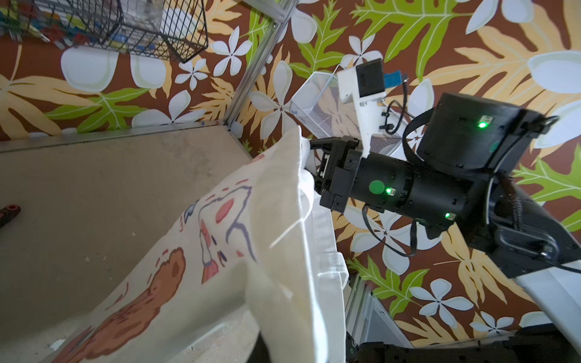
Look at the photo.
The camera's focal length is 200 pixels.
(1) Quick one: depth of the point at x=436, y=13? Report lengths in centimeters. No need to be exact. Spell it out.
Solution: Forty-four centimetres
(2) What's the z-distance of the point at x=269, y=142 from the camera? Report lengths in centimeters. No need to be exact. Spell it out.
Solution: Seventy-seven centimetres
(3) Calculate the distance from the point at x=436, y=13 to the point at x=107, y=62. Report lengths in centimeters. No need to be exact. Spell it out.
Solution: Sixty-nine centimetres
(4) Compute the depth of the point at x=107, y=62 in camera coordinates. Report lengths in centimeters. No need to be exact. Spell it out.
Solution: Forty centimetres
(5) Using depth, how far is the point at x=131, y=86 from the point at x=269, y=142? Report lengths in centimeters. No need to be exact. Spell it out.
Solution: Forty-three centimetres
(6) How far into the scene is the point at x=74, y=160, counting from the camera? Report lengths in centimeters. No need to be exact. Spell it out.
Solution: Forty-one centimetres
